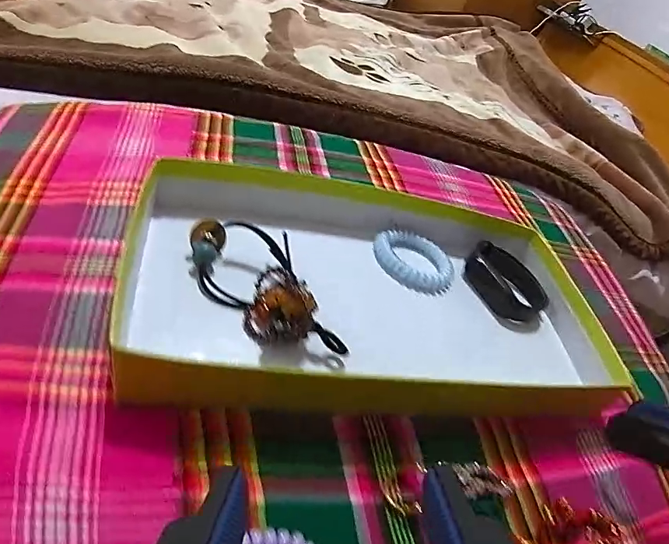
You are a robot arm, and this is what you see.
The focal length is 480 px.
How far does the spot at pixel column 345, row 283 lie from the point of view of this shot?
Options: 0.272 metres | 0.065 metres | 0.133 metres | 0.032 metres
0.272 metres
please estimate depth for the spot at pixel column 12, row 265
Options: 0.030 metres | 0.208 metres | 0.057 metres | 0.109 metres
0.208 metres
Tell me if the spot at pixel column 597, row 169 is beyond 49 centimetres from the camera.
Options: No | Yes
Yes
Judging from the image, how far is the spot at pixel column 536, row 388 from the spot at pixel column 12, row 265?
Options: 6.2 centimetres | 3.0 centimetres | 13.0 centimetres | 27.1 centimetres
27.1 centimetres
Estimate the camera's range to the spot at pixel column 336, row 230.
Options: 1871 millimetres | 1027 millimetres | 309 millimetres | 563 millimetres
309 millimetres
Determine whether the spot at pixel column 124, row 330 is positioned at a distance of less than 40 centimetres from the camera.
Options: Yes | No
Yes
